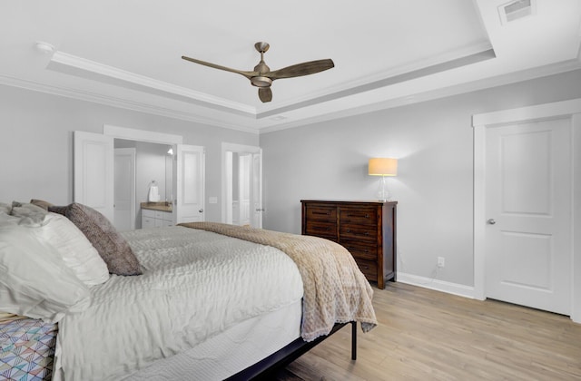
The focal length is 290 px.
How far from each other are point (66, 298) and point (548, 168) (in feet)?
13.0

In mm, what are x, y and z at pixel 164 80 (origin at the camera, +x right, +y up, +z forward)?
(-1590, 1395, 3691)

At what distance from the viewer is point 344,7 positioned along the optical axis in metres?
2.25

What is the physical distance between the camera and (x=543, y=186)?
3.00 m

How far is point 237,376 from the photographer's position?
1.48 metres

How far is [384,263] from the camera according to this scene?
3693mm

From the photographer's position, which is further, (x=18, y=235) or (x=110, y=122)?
(x=110, y=122)

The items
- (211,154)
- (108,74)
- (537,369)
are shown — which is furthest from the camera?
(211,154)

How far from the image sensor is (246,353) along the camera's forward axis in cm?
152

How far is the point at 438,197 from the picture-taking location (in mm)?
3664

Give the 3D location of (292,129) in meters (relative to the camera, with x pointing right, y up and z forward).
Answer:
(0.04, 1.12, 5.35)

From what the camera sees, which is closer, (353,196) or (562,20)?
(562,20)

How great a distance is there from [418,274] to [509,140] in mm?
1911

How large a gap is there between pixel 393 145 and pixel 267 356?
129 inches

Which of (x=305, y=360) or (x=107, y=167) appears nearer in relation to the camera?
(x=305, y=360)

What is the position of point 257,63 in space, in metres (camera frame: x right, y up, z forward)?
(-0.36, 1.40, 3.21)

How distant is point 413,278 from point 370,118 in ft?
7.58

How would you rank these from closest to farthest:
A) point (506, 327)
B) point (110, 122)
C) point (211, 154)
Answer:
point (506, 327)
point (110, 122)
point (211, 154)

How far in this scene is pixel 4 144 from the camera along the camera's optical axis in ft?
10.4

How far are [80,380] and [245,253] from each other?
93 cm

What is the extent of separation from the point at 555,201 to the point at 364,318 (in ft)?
8.08

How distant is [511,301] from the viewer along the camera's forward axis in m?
3.20

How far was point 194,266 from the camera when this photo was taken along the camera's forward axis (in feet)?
4.93
